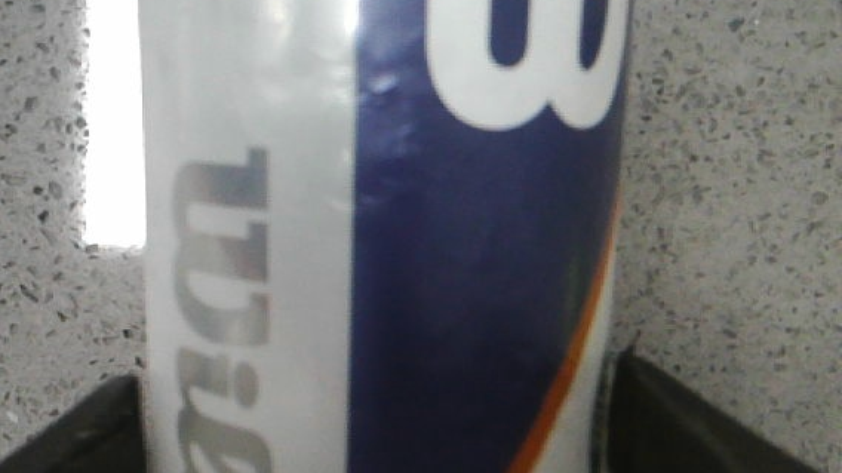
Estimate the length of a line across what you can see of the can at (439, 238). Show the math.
True span ~ 6.3 cm
Edges: (148, 238), (611, 238)
Span in the image = 611 - 148 = 463 px
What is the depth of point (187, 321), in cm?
9.9
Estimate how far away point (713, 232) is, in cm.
17.0
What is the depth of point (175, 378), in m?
0.101
